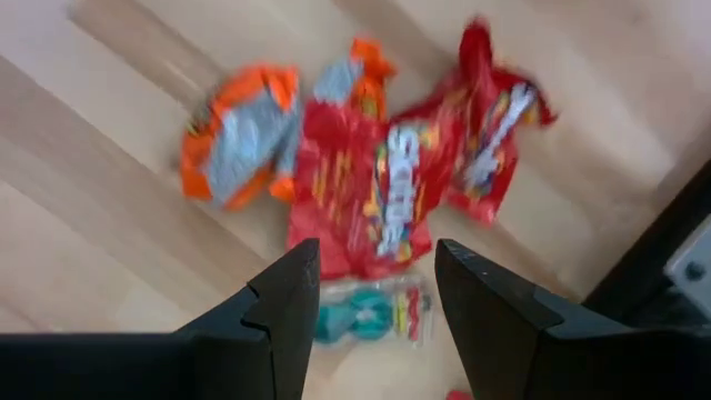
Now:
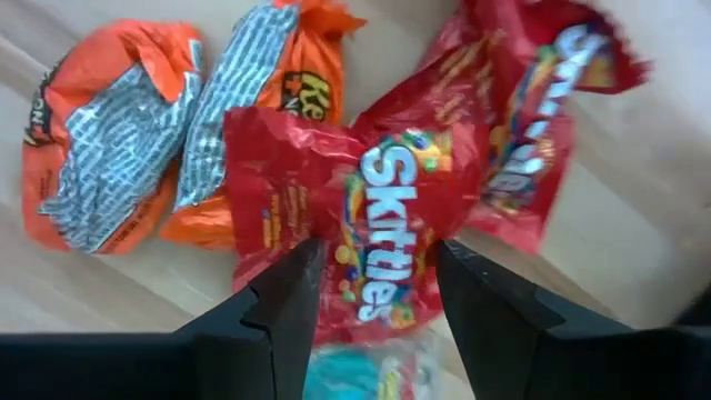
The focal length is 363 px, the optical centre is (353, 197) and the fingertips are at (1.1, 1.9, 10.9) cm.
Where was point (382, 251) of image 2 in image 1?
[396, 202]
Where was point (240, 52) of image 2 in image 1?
[329, 85]
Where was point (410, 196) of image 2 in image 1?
[414, 161]
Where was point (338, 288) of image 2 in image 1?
[365, 232]
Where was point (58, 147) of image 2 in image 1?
[209, 136]
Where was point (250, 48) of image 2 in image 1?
[335, 83]
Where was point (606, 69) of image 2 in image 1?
[537, 111]
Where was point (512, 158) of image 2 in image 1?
[479, 158]
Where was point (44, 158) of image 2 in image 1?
[199, 143]
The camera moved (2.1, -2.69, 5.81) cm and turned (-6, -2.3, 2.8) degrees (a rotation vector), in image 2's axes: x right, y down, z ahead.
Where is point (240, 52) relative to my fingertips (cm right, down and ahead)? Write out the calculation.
In image 1: (329, 85)
Lens distortion: small
Without the rotation = (329, 85) rotated by (6, 2.3, -2.8) degrees = (336, 43)
Shift in x = 336 − 240 = 96 px
Pixels from centre = 336 − 353 = -17 px
Depth = (focal length × move right − pixels from centre × move ahead) / shift = (363 × 2.1 − (-17) × 5.81) / 96 = (762.3 − (-98.77)) / 96 = 861.07 / 96 = 9.0 cm
Right of the camera = (x − centre x) × depth / focal length = (240 − 353) × 9.0 / 363 = -2.8 cm
Down from the camera = (y − centre y) × depth / focal length = (52 − 197) × 9.0 / 363 = -3.6 cm
Offset = (right, down, depth) − fingertips = (-2.8, -3.6, 9.0) − (1.1, 1.9, 10.9) = (-3.9, -5.5, -1.9) cm
Between the fingers? no
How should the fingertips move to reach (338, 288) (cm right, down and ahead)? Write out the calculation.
In image 1: (365, 232)
Lens distortion: small
Without the rotation = (365, 232) rotated by (6, 2.3, -2.8) degrees = (380, 193)
Shift in y = 193 − 288 = -95 px
Pixels from centre = 193 − 197 = -4 px
Depth = (focal length × move down − pixels from centre × move ahead) / shift = (363 × (-2.69) − (-4) × 5.81) / (-95) = (-976.47 − (-23.24)) / (-95) = -953.23 / (-95) = 10.0 cm
Right of the camera = (x − centre x) × depth / focal length = (338 − 353) × 10.0 / 363 = -0.4 cm
Down from the camera = (y − centre y) × depth / focal length = (288 − 197) × 10.0 / 363 = 2.5 cm
Offset = (right, down, depth) − fingertips = (-0.4, 2.5, 10.0) − (1.1, 1.9, 10.9) = (-1.5, 0.6, -0.9) cm
Between the fingers? yes
